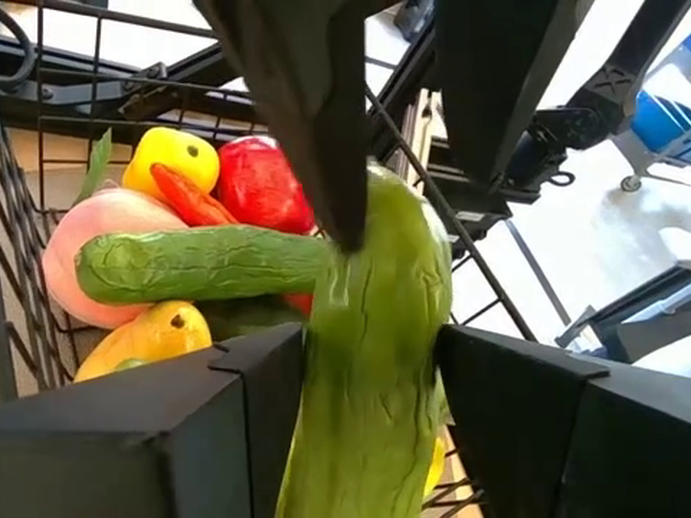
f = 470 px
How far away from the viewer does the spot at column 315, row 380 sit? 10.6 centimetres.
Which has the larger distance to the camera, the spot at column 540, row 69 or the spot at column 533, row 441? The spot at column 540, row 69.
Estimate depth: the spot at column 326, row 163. 9.3 centimetres.
